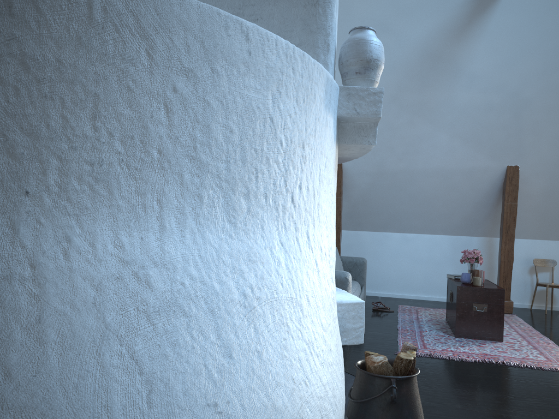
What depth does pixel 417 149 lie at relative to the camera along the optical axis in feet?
20.4

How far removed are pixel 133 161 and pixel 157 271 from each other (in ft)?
0.91

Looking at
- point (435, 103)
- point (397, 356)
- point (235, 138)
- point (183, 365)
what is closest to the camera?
point (183, 365)

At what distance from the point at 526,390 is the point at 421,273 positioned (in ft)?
12.9

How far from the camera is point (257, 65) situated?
1446mm

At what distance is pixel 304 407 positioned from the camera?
4.09 feet

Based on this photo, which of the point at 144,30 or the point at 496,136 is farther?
the point at 496,136

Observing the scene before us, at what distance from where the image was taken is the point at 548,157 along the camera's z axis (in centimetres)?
590

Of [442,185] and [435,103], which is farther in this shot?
[442,185]

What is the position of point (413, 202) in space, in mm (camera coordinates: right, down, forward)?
(1864, -103, 6734)

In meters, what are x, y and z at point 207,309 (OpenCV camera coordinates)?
(-0.17, 0.24, 1.17)

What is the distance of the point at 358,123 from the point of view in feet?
7.02

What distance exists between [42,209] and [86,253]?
0.14 meters

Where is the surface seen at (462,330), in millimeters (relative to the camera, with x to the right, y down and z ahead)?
(1736, 1146, 4589)

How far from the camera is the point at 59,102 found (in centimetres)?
111

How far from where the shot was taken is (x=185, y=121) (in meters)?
1.28

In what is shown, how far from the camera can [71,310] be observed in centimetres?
100

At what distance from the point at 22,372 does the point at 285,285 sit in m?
0.73

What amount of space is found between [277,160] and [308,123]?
246 mm

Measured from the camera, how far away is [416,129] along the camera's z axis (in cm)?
604

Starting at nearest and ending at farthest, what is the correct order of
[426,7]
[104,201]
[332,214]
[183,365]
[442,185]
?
1. [183,365]
2. [104,201]
3. [332,214]
4. [426,7]
5. [442,185]

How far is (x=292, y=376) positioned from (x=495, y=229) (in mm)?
6222

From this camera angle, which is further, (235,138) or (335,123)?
(335,123)
